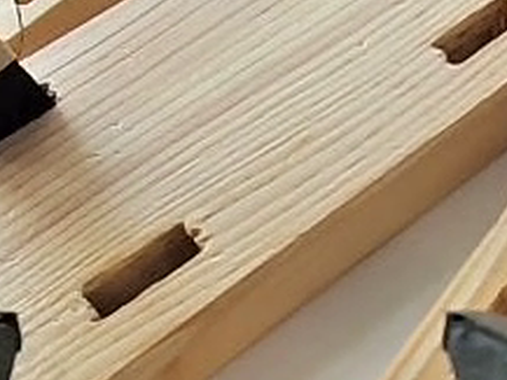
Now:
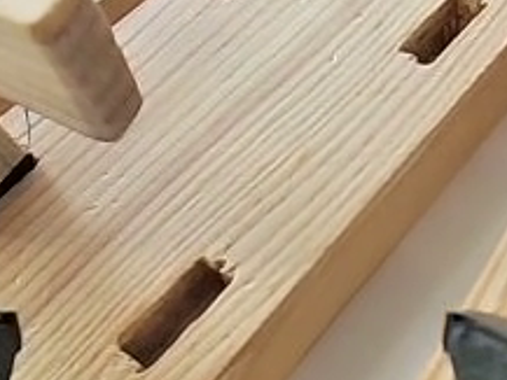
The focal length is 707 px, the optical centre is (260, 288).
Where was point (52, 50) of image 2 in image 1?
moved
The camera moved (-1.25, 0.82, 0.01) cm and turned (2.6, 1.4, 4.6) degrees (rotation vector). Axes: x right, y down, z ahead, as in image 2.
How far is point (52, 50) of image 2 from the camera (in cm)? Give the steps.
Same point in image 1: it moved, so can't triangulate
Depth by eye ≈ 9.2 cm
